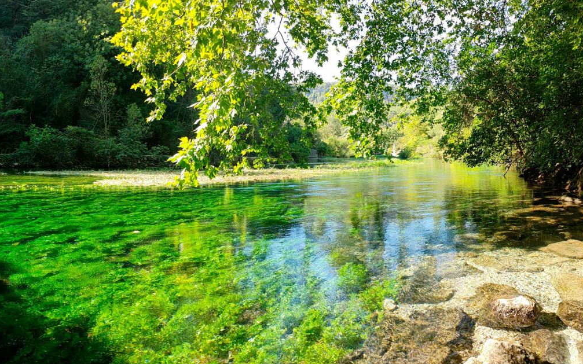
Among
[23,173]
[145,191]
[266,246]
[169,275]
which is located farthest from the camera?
[23,173]

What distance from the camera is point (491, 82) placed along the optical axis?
51.6 ft

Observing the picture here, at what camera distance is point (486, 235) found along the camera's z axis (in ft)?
26.5

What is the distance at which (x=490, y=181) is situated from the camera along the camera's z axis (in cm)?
2228

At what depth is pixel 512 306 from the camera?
165 inches

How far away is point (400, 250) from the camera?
7.11 metres

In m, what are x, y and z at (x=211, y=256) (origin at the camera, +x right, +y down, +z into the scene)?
(-1.63, 1.51, 6.73)

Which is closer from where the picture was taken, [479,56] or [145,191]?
[479,56]

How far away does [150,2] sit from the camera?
388 cm

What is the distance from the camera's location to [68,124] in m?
39.1

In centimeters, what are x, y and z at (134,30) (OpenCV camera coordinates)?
(-389, -376, 829)

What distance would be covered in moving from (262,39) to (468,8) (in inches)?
318

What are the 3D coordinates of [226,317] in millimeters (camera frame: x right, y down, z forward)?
(-842, 1739, 4270)

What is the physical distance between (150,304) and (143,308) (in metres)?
0.14

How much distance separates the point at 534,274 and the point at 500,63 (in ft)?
39.7

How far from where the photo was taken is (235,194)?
1641 centimetres

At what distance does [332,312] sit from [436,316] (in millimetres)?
1303

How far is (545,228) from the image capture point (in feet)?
27.8

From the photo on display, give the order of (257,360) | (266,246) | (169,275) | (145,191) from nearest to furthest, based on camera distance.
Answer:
(257,360)
(169,275)
(266,246)
(145,191)

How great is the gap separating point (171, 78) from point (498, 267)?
733 cm

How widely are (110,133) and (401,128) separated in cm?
3685

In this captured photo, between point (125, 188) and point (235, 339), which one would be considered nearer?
point (235, 339)
